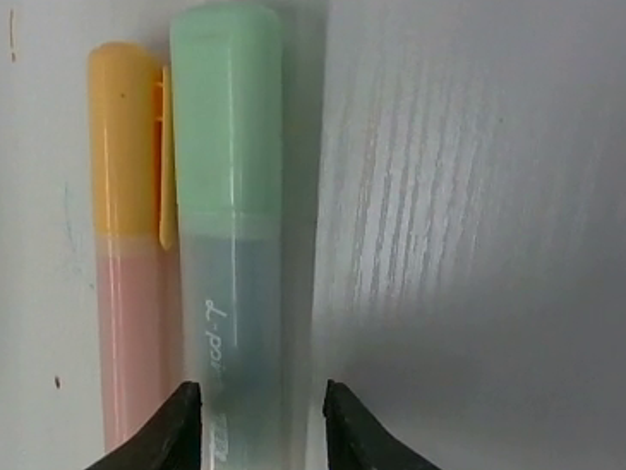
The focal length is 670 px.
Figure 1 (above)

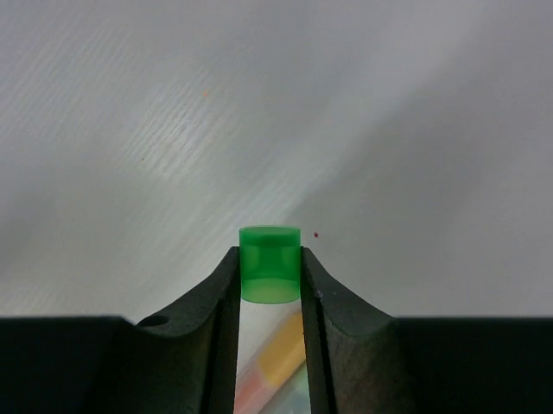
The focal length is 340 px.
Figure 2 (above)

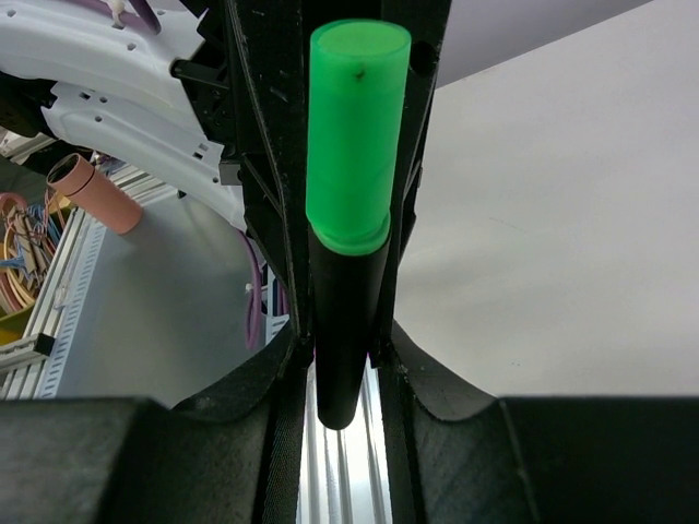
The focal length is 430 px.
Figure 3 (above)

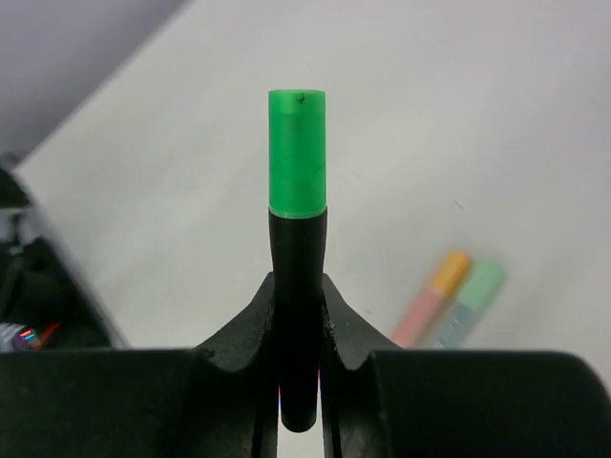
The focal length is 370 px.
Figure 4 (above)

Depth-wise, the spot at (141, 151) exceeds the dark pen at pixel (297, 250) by 40.9 cm.
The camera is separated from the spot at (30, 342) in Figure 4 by 43.5 cm.
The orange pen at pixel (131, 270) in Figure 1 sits 15.0 cm from the camera.
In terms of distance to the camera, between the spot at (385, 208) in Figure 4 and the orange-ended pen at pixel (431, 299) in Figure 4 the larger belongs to the spot at (385, 208) in Figure 4.
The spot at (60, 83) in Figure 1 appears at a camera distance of 17.6 cm.
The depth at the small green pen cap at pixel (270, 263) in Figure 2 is 13.1 cm.
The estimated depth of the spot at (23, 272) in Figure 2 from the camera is 21.9 cm.
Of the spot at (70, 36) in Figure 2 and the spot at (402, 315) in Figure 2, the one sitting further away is the spot at (402, 315) in Figure 2.
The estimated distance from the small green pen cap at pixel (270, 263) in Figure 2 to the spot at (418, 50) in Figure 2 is 15.1 cm.
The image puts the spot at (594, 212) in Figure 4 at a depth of 33.2 cm.
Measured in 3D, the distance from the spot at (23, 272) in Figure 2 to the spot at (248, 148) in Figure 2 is 16.9 cm.
